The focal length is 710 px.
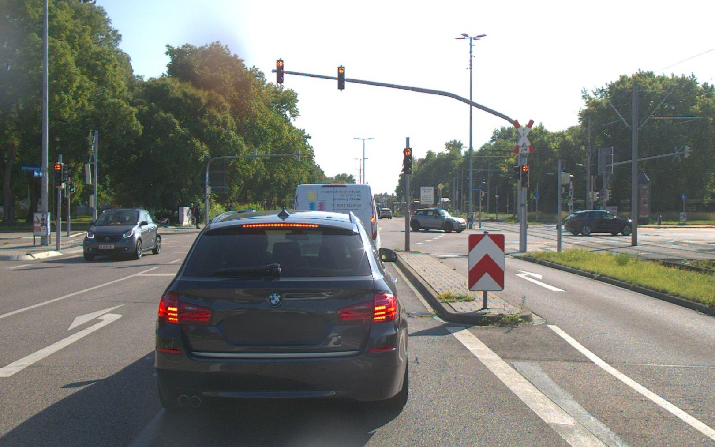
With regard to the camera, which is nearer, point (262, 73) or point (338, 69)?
point (338, 69)

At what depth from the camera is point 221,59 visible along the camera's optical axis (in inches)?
2648

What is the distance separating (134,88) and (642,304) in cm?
5325

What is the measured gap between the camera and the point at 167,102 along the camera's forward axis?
5690 centimetres

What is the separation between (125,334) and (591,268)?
485 inches

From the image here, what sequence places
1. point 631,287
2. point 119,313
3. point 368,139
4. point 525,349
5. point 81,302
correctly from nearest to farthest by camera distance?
point 525,349 < point 119,313 < point 81,302 < point 631,287 < point 368,139

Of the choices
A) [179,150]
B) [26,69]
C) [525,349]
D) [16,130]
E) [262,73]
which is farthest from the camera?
[262,73]

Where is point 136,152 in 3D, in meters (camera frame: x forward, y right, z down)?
(58.00, -18.07, -5.58)

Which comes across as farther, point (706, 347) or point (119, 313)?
point (119, 313)

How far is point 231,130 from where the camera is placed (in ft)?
198

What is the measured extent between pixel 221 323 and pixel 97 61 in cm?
5250

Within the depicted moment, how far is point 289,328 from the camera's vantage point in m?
4.52

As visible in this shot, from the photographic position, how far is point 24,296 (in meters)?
13.0

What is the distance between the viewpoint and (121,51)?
2338 inches

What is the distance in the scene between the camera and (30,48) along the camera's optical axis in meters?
46.6

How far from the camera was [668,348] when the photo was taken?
27.0 feet

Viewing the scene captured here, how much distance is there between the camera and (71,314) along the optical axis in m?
10.5

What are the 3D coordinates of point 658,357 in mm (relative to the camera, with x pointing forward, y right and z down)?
(7658, 3214, 1361)

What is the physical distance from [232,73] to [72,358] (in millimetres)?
64213

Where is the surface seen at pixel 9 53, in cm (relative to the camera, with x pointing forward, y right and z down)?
(4688, -2311, -1078)

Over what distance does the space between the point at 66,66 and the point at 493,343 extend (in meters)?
44.1

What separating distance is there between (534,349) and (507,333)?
909mm

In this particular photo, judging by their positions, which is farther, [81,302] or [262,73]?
[262,73]
